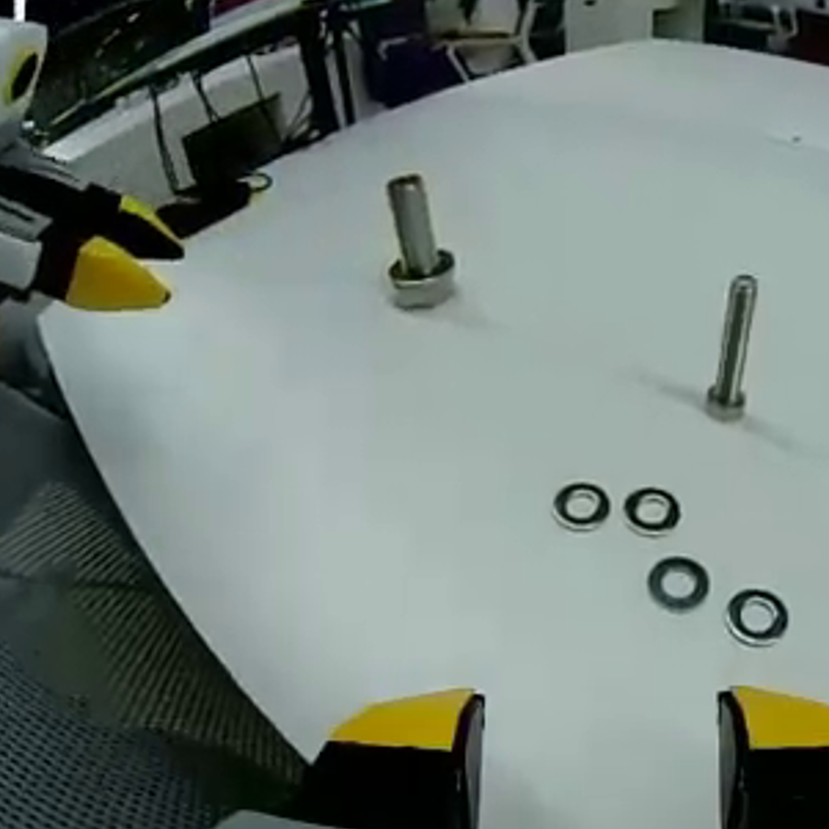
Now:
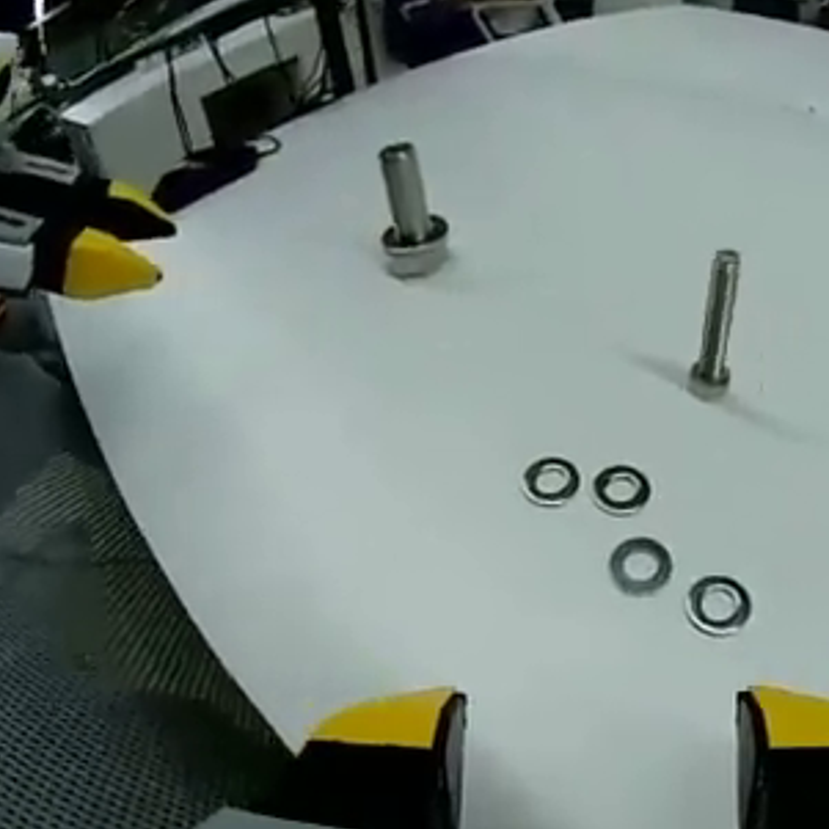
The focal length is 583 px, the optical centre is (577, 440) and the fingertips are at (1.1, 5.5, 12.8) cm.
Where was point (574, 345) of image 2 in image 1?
[589, 374]
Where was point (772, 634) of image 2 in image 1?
[806, 642]
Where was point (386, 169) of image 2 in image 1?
[394, 201]
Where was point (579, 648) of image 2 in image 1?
[619, 665]
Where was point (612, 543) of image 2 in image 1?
[649, 563]
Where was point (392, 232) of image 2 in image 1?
[399, 265]
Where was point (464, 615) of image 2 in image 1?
[497, 638]
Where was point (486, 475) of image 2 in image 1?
[506, 502]
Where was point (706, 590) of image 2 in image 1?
[744, 604]
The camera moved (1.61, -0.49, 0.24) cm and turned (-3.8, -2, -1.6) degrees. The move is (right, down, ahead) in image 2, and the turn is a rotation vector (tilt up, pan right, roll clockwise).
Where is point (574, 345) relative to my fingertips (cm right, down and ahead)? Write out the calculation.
Match in image 1: (589, 374)
Lens distortion: small
Without the rotation = (589, 374) rotated by (3.8, 2, 1.6) degrees = (612, 335)
Parallax in x = 612 - 574 = 38 px
Pixels from centre = 612 - 577 = 35 px
Depth = (focal length * move right - pixels from centre * move ahead) / parallax = (583 * 1.61 - 35 * 0.24) / 38 = (938.63 - 8.4) / 38 = 930.23 / 38 = 24.5 cm
Right of the camera = (x - centre x) * depth / focal length = (574 - 577) * 24.5 / 583 = -0.1 cm
Down from the camera = (y - centre y) * depth / focal length = (345 - 440) * 24.5 / 583 = -4.0 cm
Offset = (right, down, depth) - fingertips = (-0.1, -4.0, 24.5) - (1.1, 5.5, 12.8) = (-1.2, -9.5, 11.7) cm
Between the fingers? no
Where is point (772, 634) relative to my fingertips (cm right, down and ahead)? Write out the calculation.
Match in image 1: (806, 642)
Lens distortion: too large to triangulate
Estimated depth ~ 16.0 cm
Right of the camera ~ 5.8 cm
Down from the camera ~ 5.8 cm
Offset = (right, down, depth) - fingertips = (5.8, 5.8, 16.0) - (1.1, 5.5, 12.8) = (4.7, 0.3, 3.2) cm
Between the fingers? no
